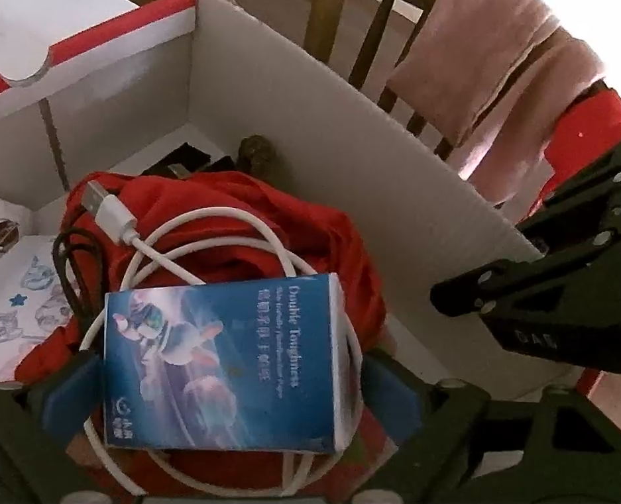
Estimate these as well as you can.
Query: In this picture, how far from the camera is pixel (331,321) in m? No need to be exact.
Result: 0.14 meters.
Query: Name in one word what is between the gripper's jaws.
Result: Pack
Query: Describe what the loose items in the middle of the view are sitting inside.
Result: They are inside an open cardboard box with pale inner walls and red edges.
Query: What's nearer the camera in this picture, the blue tissue pack near (223,360) or the red cloth near (289,208)?
Result: The blue tissue pack.
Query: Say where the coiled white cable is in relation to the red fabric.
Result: The coiled white cable is lying on top of the red fabric.
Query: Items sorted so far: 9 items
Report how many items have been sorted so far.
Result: So far, 9 items have been sorted.
Query: For this image, determine the depth of the spot near (5,314). I need it in m. No need to be exact.
Result: 0.19 meters.
Query: please estimate depth for pixel (232,339)
I need it in m. No need to be exact.
Result: 0.14 meters.
